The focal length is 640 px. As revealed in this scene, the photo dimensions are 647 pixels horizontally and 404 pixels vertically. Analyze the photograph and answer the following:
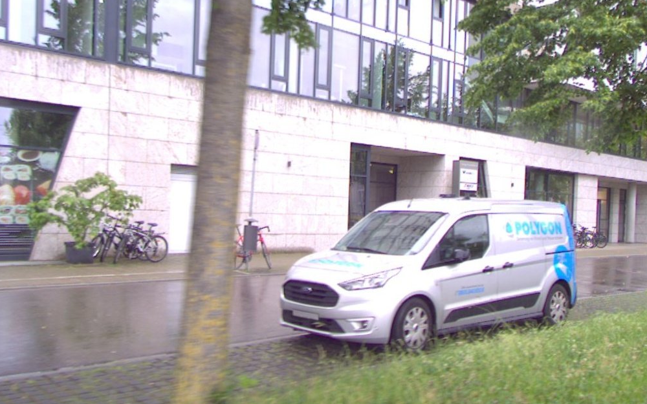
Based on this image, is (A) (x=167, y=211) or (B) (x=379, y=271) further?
(A) (x=167, y=211)

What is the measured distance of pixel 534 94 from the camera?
1142cm

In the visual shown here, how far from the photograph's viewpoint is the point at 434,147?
81.8ft

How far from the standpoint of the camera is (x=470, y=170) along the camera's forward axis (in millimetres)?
25315

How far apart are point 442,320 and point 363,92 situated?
16071mm

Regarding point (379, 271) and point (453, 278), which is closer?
point (379, 271)

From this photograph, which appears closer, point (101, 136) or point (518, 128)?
point (518, 128)

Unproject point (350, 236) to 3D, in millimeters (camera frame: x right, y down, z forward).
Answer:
(347, 450, 8524)

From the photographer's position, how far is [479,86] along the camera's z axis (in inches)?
436

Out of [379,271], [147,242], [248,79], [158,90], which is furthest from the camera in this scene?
[158,90]

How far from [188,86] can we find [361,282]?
12.2m

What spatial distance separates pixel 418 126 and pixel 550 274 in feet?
52.2

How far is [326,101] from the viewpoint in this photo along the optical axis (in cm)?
2120

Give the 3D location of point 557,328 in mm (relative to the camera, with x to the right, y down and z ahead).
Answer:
(2636, 1379, 7308)

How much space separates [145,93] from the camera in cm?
1692

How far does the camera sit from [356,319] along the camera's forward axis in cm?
682

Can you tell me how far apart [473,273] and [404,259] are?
3.90 feet

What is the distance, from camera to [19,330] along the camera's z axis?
7.68m

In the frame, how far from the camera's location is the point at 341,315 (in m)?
6.81

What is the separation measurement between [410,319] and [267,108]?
1345 centimetres

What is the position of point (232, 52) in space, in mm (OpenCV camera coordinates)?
(-458, -717, 3222)

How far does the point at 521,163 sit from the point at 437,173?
17.9 ft

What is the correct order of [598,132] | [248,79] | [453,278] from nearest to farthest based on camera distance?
[248,79], [453,278], [598,132]
